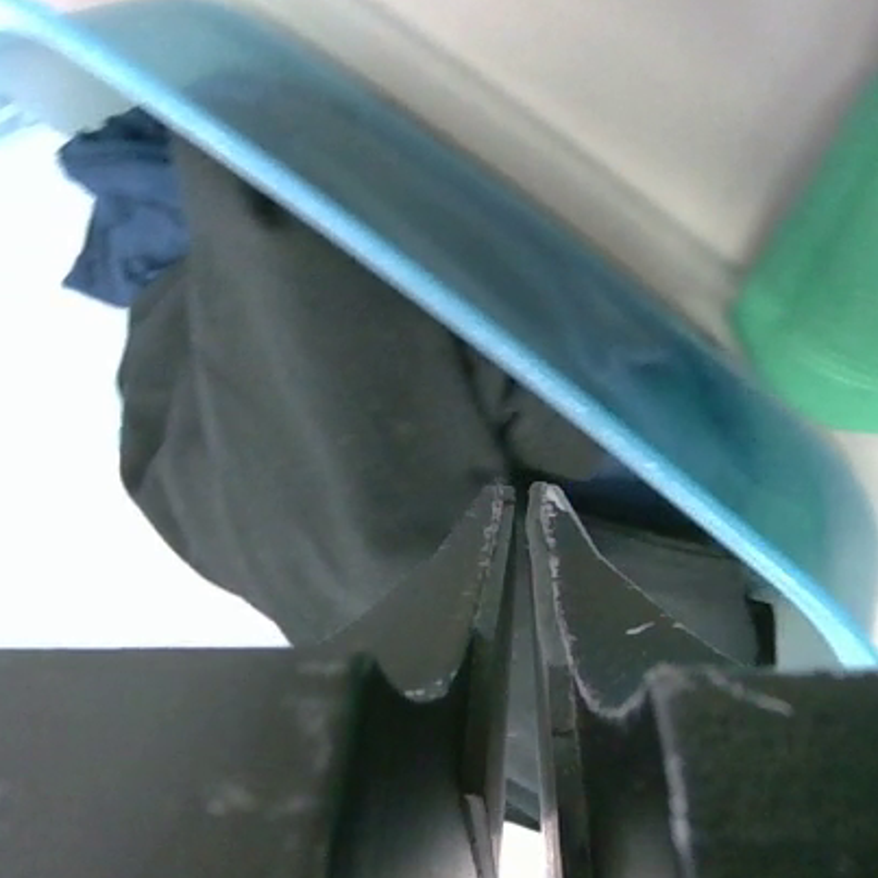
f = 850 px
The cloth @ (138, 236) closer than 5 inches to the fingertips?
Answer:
Nope
